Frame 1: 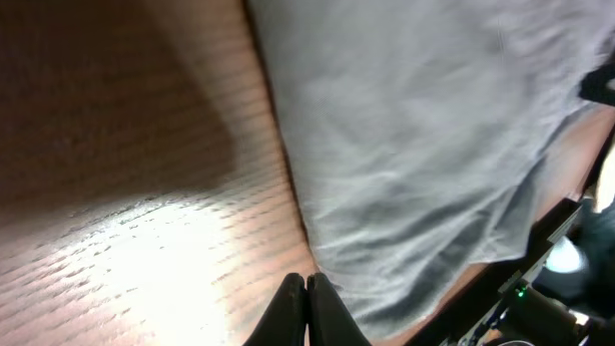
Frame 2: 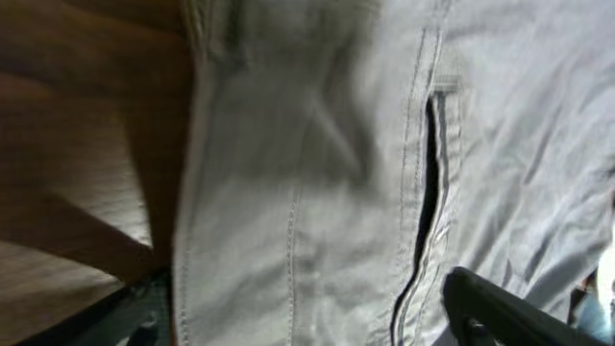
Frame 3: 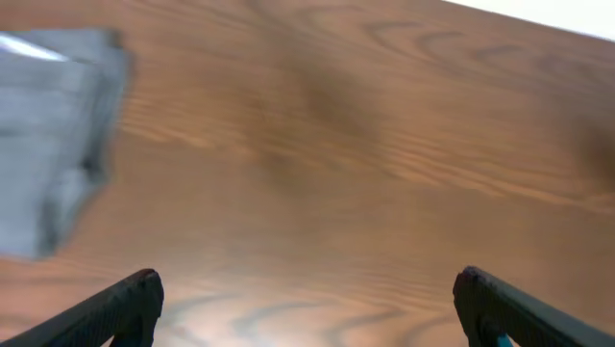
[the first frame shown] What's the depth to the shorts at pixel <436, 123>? 15.1 centimeters
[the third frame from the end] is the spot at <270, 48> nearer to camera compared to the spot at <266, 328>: no
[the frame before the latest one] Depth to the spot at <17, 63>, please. 6.4 centimeters
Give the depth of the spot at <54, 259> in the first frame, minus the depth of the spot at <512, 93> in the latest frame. -45.5 centimeters
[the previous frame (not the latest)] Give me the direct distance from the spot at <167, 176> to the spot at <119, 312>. 3.6 centimeters
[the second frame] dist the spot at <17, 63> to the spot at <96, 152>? 2.3 centimeters
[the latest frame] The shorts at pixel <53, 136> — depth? 37.1 centimeters
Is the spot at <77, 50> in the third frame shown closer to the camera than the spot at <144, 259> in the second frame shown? no
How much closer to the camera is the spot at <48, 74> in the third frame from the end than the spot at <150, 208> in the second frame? 2.5 centimeters
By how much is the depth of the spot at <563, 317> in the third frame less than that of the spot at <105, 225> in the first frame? 2.3 centimeters
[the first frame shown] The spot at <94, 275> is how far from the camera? 9.0 centimeters
